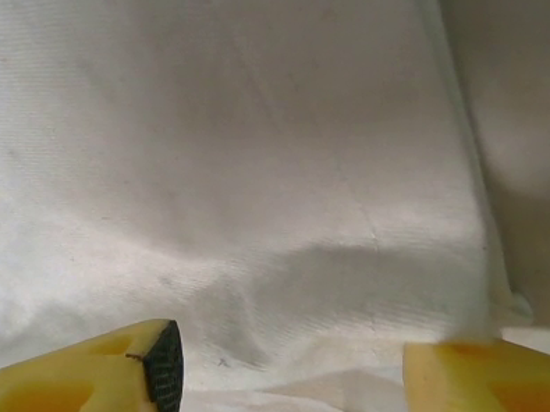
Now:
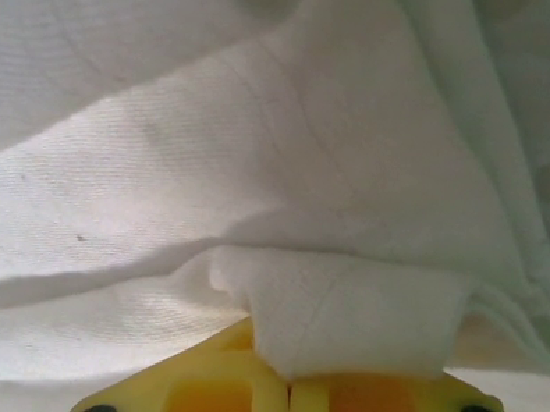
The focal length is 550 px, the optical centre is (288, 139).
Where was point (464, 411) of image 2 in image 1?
on the gripper
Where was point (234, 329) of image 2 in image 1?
moved
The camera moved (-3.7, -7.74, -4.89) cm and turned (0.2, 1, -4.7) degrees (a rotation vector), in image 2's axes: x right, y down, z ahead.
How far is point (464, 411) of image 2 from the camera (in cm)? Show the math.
In image 1: it moves with the camera, so can't triangulate
Depth ≈ 6.2 cm
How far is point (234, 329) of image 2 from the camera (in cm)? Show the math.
In image 1: it moved, so can't triangulate
Depth ≈ 8.6 cm
